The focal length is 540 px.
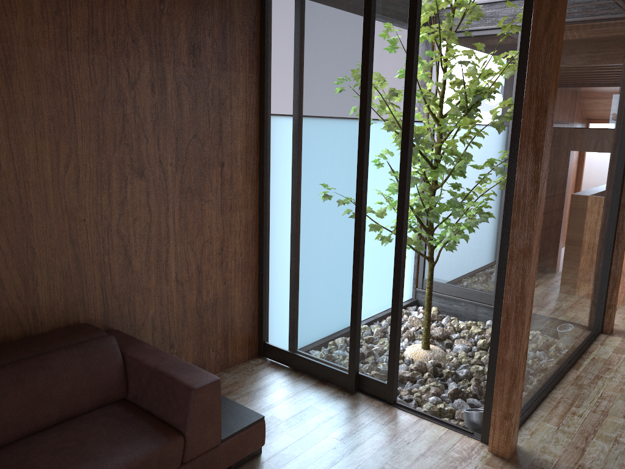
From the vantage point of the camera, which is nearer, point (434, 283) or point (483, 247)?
point (483, 247)

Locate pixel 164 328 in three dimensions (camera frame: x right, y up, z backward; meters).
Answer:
(-0.84, -0.49, -2.90)

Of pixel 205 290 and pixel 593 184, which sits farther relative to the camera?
pixel 593 184

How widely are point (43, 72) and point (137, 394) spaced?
4.58 feet

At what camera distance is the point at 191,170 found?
9.47 ft

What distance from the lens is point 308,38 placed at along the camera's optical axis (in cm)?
292

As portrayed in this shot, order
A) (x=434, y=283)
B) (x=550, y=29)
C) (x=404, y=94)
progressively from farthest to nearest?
(x=434, y=283), (x=404, y=94), (x=550, y=29)

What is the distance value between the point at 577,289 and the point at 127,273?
2.68m

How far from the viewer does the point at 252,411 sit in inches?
97.9

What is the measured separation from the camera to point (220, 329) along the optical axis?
3.23 meters

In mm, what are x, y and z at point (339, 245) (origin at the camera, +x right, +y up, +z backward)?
(97, -42, -2982)

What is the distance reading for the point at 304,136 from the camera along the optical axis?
3.03 m

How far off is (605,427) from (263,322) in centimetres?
199

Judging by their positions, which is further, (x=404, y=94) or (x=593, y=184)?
(x=593, y=184)

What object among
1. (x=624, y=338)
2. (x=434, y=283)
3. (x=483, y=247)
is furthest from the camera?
(x=434, y=283)

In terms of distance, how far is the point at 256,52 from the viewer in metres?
3.12

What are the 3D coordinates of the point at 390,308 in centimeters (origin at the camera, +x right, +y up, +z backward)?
(37, -38, -289)

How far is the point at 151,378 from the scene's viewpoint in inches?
88.5

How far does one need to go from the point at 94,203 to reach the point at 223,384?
4.21 ft

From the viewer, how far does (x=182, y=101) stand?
9.10ft

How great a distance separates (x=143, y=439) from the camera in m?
2.02

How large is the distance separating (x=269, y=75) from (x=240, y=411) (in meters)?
1.86

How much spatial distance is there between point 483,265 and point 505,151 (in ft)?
5.27
